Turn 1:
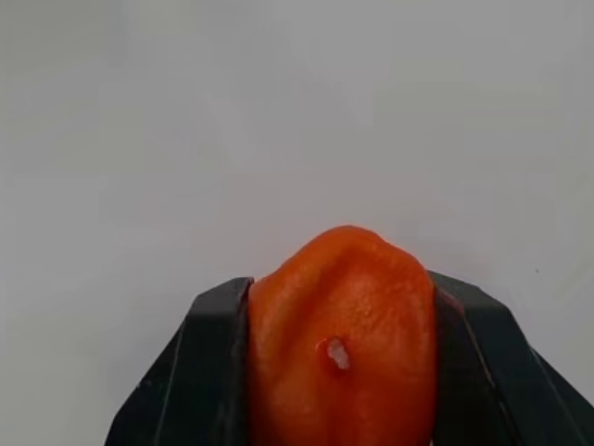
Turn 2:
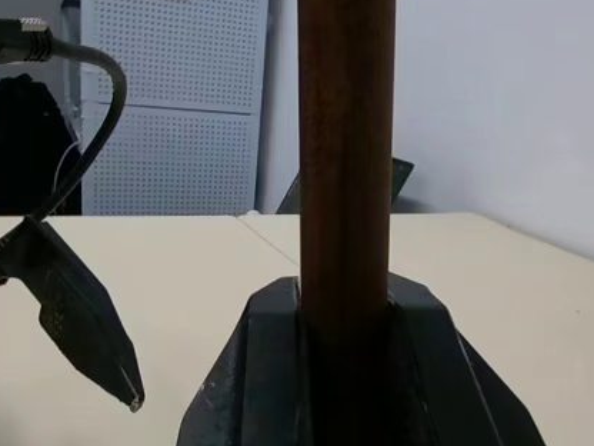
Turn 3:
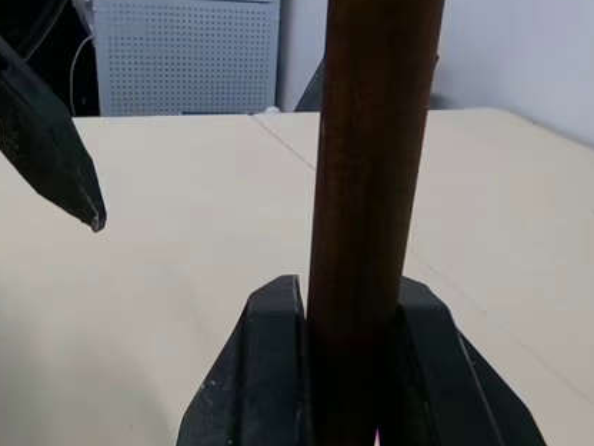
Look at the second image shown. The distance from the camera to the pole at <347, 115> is 7.1 cm.
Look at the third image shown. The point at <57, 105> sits 13.9 cm from the camera.
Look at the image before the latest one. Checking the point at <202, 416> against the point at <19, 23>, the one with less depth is the point at <202, 416>.
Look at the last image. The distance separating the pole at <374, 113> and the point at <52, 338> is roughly 23.3 cm.
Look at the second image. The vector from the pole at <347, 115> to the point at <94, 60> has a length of 14.5 cm.
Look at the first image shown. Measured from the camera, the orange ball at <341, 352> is 8.0 cm away.
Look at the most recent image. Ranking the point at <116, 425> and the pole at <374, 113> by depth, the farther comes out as the point at <116, 425>.
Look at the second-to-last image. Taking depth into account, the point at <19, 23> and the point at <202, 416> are 14.6 cm apart.
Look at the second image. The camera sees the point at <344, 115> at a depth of 7.1 cm.
